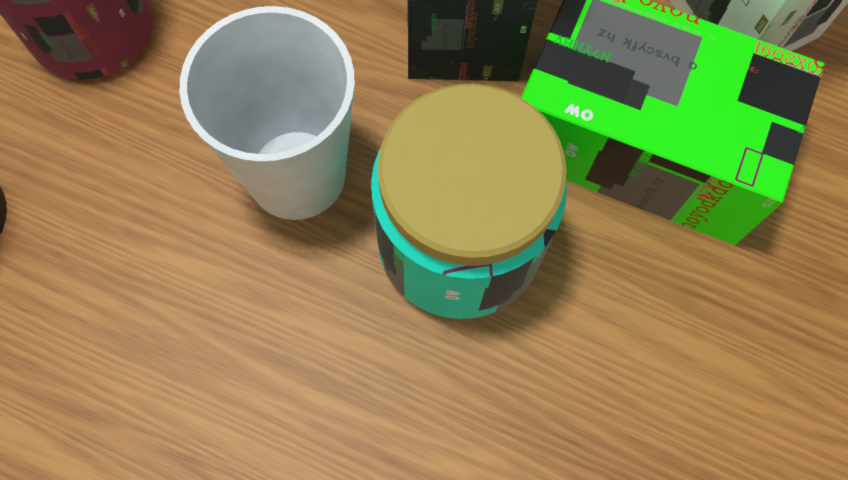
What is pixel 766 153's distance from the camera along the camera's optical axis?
39.2 cm

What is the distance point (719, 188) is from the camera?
15.60 inches

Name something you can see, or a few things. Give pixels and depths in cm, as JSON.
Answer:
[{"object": "cup", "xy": [274, 106], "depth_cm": 43.1}, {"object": "jar", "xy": [467, 199], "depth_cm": 34.6}]

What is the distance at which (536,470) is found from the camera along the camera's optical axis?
0.406 metres

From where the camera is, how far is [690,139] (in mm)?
394

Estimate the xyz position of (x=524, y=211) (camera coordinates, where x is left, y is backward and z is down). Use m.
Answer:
(-0.040, -0.344, -0.011)

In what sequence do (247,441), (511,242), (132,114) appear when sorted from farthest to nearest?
(132,114) > (247,441) > (511,242)

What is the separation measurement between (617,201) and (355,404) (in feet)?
0.555

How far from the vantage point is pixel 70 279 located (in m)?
0.432

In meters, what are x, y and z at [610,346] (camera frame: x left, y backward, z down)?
(-0.091, -0.425, 0.052)

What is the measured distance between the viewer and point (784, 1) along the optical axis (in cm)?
40.1

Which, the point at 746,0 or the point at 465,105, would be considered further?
the point at 746,0

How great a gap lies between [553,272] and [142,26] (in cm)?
25.1

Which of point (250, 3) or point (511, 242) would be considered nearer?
point (511, 242)

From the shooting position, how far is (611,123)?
1.298ft

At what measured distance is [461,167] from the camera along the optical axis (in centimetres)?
35.0

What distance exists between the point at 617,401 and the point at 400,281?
120 mm

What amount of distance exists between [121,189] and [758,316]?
32.9 centimetres
